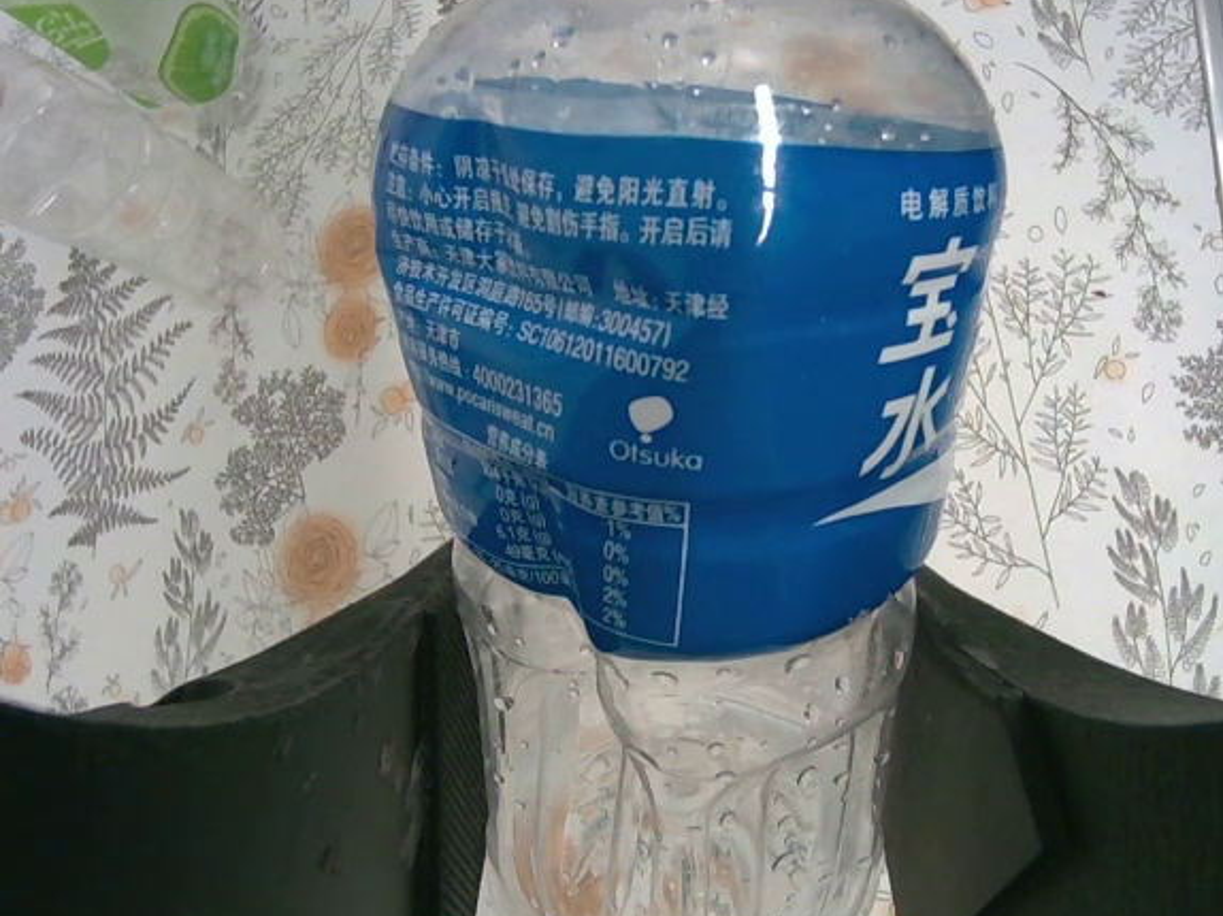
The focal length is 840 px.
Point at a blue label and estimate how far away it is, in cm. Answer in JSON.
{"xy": [689, 350], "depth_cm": 6.5}
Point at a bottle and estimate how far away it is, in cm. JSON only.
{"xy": [101, 184], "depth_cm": 32.0}
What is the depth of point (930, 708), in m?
0.093
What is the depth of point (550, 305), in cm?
6.8
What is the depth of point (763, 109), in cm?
6.3
